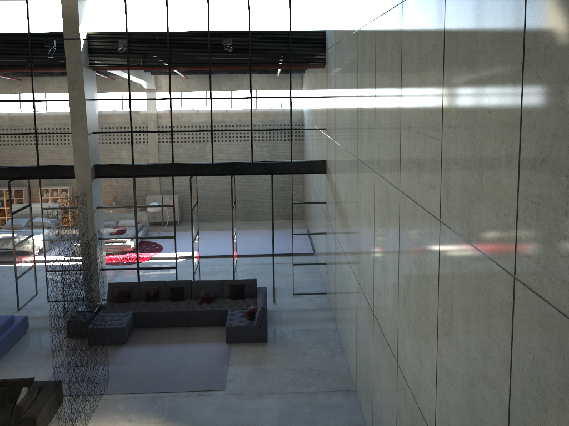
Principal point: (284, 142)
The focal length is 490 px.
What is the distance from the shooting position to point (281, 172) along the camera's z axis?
13457 millimetres

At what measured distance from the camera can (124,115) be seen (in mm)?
13123

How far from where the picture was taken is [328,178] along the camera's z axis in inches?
515

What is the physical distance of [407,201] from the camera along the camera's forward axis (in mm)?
5757

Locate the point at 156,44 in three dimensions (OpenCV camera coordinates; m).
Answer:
(-3.41, -2.61, 12.97)

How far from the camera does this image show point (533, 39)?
9.84 ft

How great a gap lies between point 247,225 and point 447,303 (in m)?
16.8

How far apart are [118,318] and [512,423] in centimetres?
1023

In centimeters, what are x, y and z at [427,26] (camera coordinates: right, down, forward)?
(145, -117, 495)

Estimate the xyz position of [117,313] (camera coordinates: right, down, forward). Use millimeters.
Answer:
(-4067, 4191, 11876)

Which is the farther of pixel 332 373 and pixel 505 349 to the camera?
pixel 332 373

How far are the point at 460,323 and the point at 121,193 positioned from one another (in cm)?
1092

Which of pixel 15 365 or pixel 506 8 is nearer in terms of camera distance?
pixel 506 8

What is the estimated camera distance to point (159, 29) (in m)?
12.9

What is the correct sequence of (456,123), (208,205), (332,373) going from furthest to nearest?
1. (208,205)
2. (332,373)
3. (456,123)

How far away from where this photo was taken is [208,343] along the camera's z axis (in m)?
11.2

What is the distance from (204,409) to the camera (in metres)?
8.93

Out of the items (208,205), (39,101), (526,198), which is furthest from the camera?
(208,205)

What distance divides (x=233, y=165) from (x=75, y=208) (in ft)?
13.9

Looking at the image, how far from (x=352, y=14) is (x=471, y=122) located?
5.68m

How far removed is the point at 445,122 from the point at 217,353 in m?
8.53

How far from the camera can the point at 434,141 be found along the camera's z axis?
4.79m

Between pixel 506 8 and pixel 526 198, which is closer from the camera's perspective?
pixel 526 198
